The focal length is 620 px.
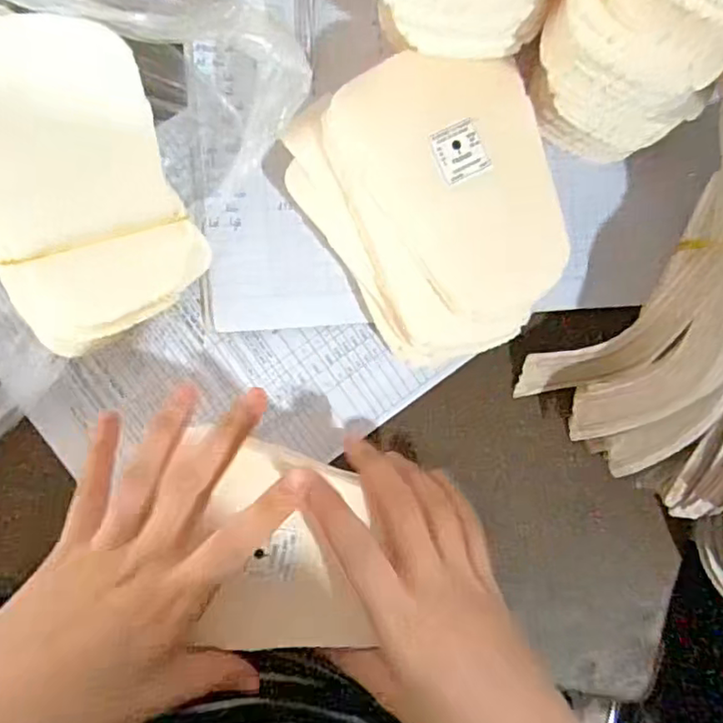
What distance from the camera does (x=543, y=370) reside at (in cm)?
37.6

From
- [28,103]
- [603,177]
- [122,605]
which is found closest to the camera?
[122,605]

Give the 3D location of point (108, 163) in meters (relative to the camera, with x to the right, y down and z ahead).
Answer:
(-0.126, -0.098, 0.309)

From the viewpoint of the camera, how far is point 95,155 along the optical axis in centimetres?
30.5

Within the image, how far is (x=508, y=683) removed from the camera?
288 mm

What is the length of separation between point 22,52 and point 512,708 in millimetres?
373

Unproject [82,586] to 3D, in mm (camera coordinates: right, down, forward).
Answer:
(-115, 93, 256)

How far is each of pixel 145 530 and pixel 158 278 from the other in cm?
13.1

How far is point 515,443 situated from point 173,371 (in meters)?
0.208

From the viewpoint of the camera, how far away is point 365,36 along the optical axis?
36.2 centimetres

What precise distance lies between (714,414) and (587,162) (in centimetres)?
16.0

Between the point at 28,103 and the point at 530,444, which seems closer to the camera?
the point at 28,103

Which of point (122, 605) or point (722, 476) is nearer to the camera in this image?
point (122, 605)

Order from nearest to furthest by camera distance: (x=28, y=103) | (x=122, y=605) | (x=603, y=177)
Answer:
1. (x=122, y=605)
2. (x=28, y=103)
3. (x=603, y=177)

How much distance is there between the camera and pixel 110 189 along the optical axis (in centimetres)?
31.2

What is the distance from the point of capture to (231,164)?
344mm

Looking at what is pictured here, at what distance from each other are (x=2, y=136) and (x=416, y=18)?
7.71 inches

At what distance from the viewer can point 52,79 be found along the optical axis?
0.290 metres

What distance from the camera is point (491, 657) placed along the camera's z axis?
0.290 meters

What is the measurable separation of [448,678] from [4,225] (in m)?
0.294

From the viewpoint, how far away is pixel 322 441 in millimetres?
362

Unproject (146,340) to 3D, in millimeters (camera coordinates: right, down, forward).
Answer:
(-119, -12, 342)

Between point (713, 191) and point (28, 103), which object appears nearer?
point (28, 103)
